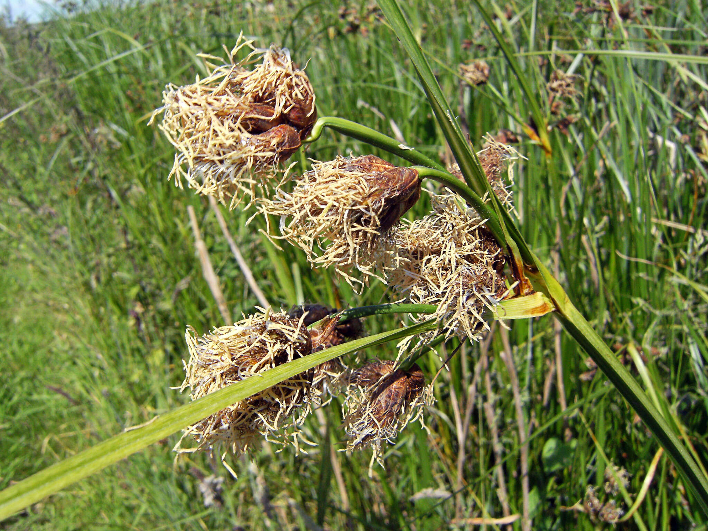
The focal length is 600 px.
The camera sees the pale dried stem near (208, 268) at a depth of 24 cm.
The green stem near (370, 139) is at a depth of 10 cm.
